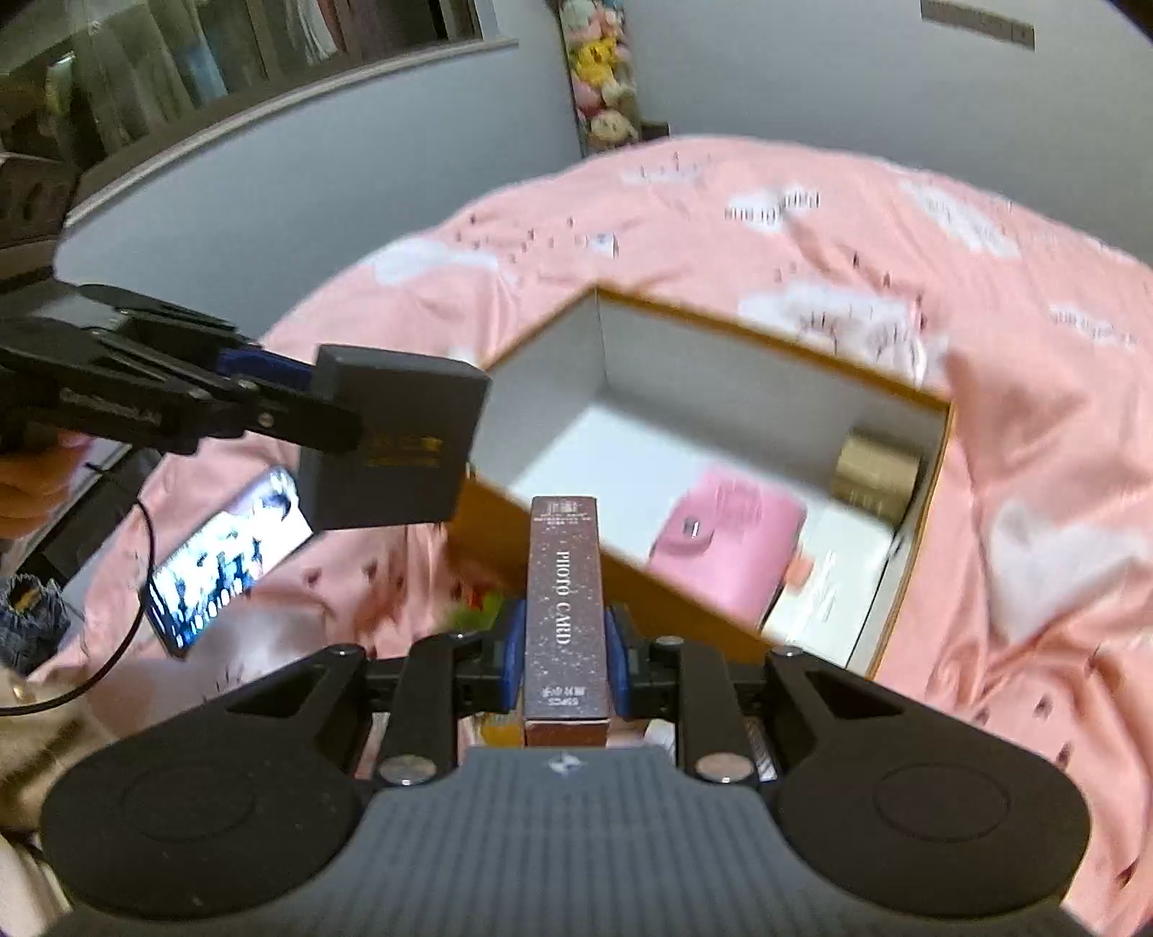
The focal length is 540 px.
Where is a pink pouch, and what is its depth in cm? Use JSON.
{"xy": [728, 548], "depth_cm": 31.8}
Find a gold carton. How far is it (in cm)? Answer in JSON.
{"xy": [876, 468], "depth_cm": 33.0}
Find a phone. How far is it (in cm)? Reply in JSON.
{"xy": [217, 556], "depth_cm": 32.6}
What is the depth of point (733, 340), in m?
0.382
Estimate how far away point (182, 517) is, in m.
0.346
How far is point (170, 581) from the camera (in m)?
0.313
